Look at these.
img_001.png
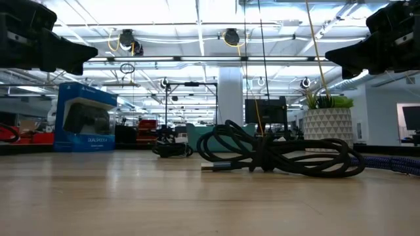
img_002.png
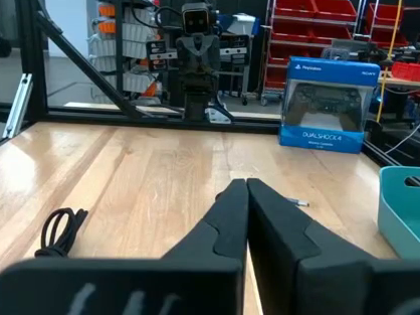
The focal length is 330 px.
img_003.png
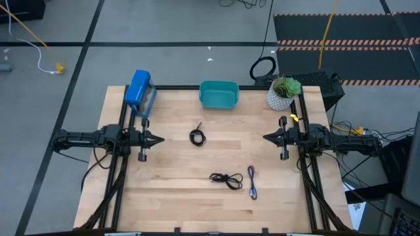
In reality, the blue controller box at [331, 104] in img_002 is 16 cm wide.
